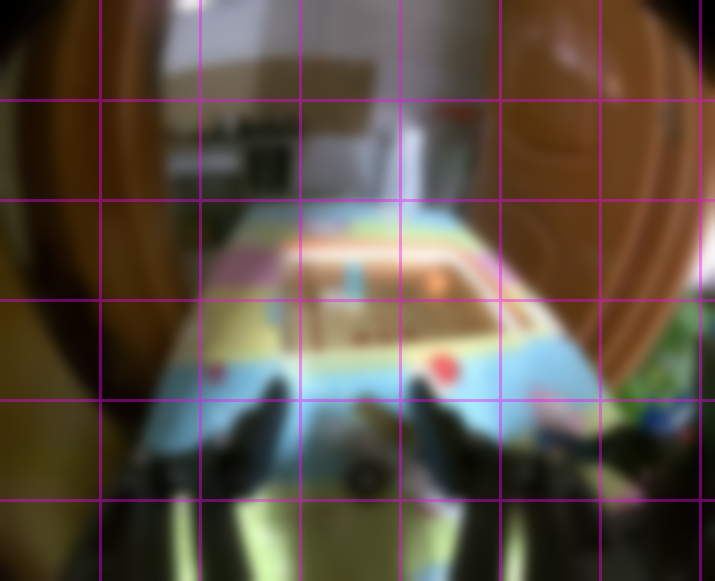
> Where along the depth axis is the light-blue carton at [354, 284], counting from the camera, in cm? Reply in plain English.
Estimated at 35.5 cm.
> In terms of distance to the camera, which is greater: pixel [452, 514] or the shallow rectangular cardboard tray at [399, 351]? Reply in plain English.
the shallow rectangular cardboard tray at [399, 351]
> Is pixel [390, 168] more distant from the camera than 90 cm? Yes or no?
yes
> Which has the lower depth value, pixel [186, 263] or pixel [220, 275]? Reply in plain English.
That would be pixel [220, 275].
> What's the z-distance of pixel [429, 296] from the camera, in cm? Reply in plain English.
It's 37.7 cm away.
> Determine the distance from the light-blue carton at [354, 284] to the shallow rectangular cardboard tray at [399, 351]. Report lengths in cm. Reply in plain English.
Somewhere around 12.4 cm.
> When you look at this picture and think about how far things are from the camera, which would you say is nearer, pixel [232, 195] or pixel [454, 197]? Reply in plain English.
I'd say pixel [454, 197].
